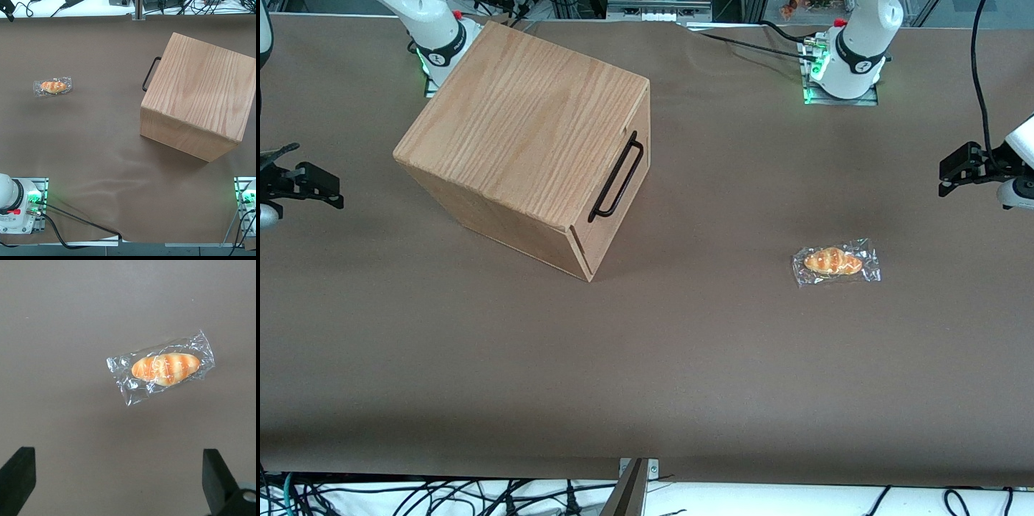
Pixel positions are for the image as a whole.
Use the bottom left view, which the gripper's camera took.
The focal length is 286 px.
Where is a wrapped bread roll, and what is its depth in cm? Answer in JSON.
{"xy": [164, 369], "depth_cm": 53.8}
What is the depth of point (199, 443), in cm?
58.9
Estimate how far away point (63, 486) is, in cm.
60.9
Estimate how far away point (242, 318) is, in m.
0.556
